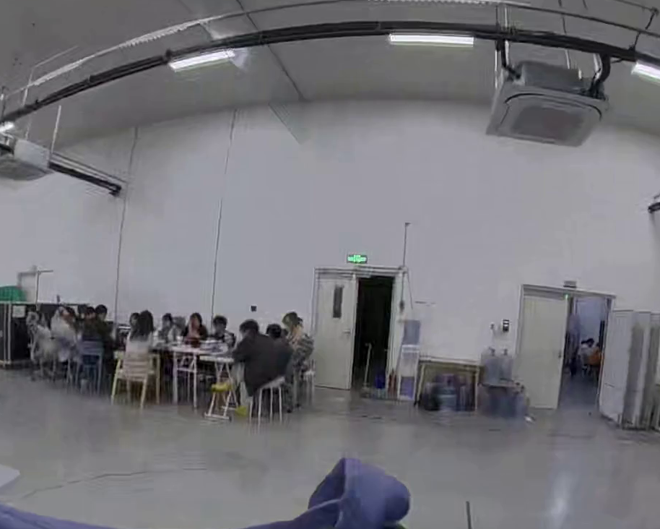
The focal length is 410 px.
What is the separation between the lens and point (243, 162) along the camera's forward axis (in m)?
7.937

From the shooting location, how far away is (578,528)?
6.855ft

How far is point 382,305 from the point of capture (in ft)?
23.399

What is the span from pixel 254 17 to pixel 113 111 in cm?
436.8

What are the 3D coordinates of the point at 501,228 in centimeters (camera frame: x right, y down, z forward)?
(291.3, -72.0, 671.6)

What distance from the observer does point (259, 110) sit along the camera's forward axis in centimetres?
802.2

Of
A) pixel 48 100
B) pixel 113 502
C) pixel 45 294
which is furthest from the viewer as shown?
pixel 45 294

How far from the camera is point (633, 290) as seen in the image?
5.993 metres

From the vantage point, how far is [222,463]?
3.208m

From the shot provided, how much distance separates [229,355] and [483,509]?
11.100 feet

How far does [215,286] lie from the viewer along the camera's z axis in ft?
25.323

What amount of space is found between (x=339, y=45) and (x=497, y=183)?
3494 millimetres

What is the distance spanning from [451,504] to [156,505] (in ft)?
7.119

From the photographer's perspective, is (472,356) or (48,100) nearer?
(48,100)

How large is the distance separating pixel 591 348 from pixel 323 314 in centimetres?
510.2

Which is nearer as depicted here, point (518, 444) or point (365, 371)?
point (518, 444)

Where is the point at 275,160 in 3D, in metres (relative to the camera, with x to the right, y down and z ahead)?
(-1.042, -2.005, 7.791)

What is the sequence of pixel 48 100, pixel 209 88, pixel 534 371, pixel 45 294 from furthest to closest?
1. pixel 45 294
2. pixel 209 88
3. pixel 534 371
4. pixel 48 100

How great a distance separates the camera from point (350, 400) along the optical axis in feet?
20.554

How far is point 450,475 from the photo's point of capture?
3.232m

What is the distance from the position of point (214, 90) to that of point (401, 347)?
5843mm

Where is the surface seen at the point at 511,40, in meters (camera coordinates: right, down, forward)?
(1.390, -1.897, 2.881)
